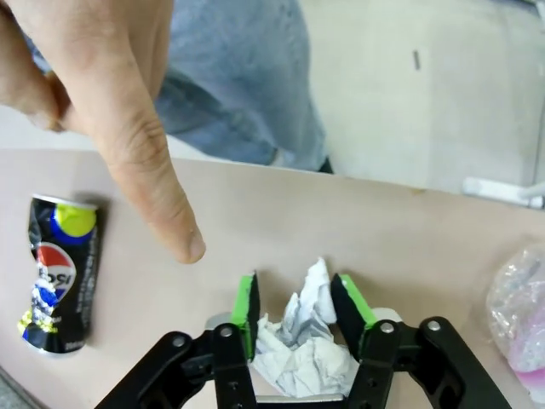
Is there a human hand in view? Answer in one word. Yes
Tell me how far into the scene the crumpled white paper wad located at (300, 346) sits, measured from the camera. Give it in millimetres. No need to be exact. 145
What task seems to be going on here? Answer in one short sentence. The gripper seems to be picking up crumpled paper, perhaps to clear trash off the table.
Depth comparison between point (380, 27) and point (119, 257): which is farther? point (380, 27)
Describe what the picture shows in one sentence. A black gripper with green-edged fingertips holds crumpled white paper over a pale table, with a dented Pepsi can on the left, a clear plastic item on the right, and a person's hand pointing down from above.
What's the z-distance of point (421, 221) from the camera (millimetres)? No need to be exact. 146
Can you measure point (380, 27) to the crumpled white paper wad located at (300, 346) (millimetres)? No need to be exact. 1278
